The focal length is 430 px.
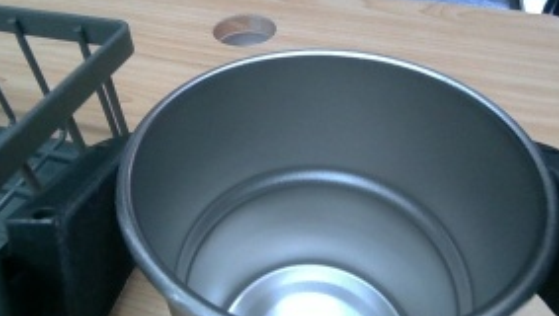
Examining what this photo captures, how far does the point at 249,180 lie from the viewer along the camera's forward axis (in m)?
0.12

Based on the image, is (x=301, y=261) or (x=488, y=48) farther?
(x=488, y=48)

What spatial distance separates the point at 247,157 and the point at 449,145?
0.164 feet

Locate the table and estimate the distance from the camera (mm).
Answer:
[469, 50], 306 mm

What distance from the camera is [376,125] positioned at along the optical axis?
111mm

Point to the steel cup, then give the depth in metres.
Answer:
(338, 198), 0.126 metres

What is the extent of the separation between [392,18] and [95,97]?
9.08 inches

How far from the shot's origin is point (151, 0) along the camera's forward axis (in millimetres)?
373

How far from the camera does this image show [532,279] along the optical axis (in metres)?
0.06

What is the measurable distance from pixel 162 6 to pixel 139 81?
0.11m

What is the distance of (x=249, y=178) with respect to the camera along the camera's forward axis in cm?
11.9

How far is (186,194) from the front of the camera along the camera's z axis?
0.10 m

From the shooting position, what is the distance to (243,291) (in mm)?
128

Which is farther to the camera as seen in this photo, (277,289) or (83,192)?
(277,289)

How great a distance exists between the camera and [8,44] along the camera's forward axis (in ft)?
1.07

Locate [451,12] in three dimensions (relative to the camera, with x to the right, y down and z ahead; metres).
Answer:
(0.140, -0.118, 0.345)

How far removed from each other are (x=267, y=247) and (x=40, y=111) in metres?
0.07

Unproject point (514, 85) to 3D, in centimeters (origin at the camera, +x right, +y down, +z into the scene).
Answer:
(15.1, -4.7, 27.6)

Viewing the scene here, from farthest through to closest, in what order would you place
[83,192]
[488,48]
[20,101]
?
1. [488,48]
2. [20,101]
3. [83,192]
